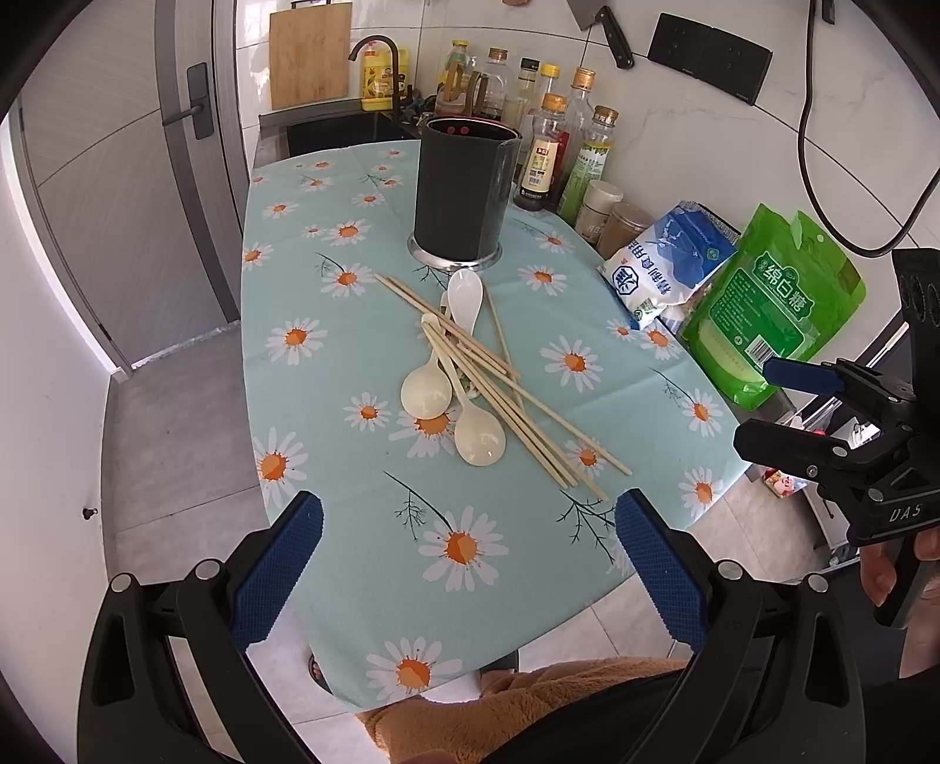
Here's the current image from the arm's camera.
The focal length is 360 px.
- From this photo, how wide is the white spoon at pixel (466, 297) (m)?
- 0.039 m
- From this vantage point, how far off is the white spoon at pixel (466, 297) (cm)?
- 36.3 cm
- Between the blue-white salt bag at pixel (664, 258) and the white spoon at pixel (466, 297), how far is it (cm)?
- 25.6 cm
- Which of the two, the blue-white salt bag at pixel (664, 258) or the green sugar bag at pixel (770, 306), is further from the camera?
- The blue-white salt bag
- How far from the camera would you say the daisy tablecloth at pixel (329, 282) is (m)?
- 0.376 m
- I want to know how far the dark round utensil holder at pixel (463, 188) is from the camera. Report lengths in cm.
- 33.2 cm
